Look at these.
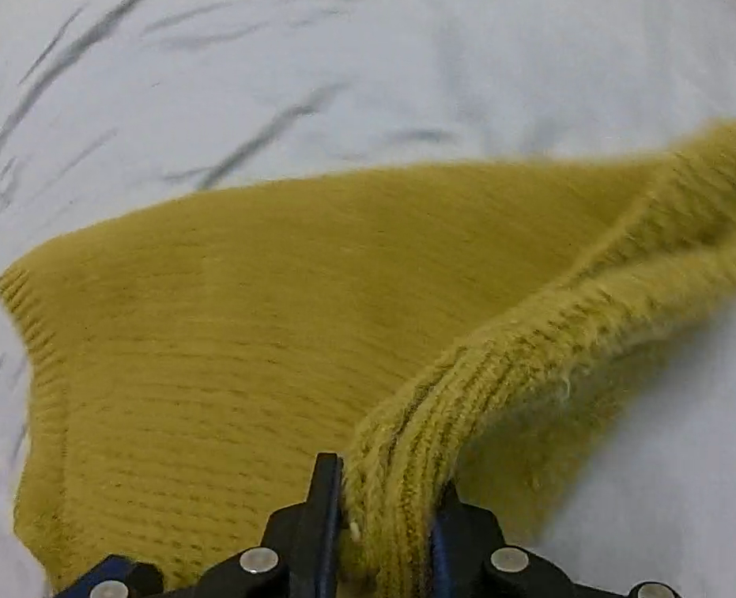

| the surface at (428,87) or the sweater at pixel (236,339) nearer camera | sweater at pixel (236,339) |
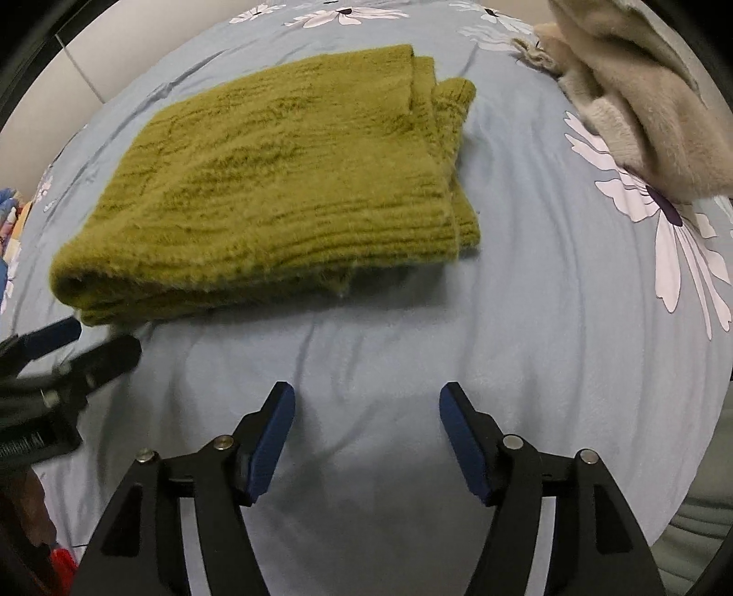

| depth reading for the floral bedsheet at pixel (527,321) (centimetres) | 16.2 |
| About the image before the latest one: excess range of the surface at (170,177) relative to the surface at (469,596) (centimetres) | 24.0 |
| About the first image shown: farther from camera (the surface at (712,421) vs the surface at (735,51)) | surface at (735,51) |
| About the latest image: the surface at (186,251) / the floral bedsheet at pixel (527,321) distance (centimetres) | 21.3 |
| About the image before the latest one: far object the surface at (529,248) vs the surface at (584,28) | surface at (584,28) |
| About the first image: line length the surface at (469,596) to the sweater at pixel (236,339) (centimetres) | 13.0 |
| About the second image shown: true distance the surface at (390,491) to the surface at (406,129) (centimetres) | 22.3 |
